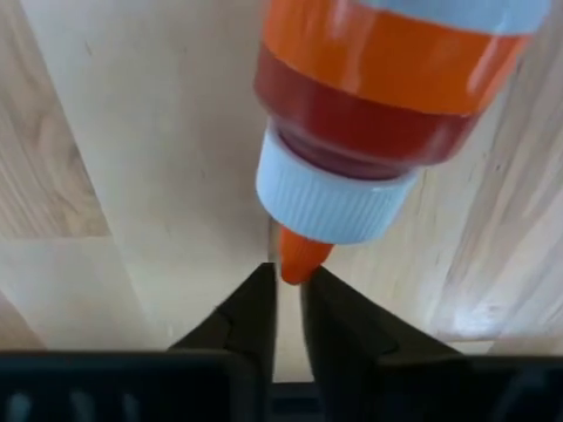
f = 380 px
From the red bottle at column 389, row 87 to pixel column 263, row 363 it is 1.8 inches.
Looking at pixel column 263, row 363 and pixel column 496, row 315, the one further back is pixel column 496, row 315.
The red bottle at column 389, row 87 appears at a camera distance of 2.2 inches.
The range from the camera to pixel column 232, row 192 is 3.9 inches.
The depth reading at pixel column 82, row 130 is 3.3 inches.
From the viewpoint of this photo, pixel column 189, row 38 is 2.8 inches away.
